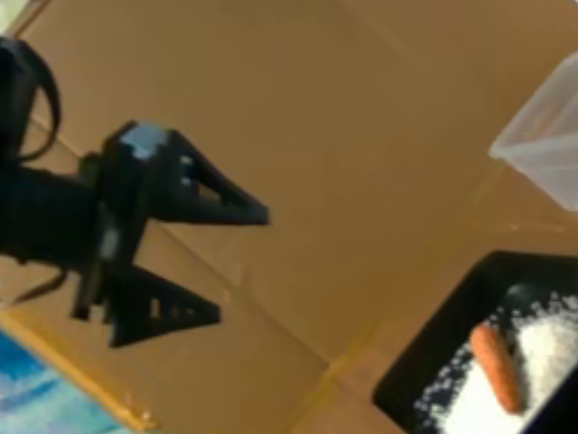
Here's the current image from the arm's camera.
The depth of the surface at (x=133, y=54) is 38.5 in.
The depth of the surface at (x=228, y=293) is 39.3 in.
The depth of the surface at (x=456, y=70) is 41.2 in.
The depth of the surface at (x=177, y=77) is 38.9 in.
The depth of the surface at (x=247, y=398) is 39.4 in.
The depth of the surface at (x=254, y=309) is 39.5 in.
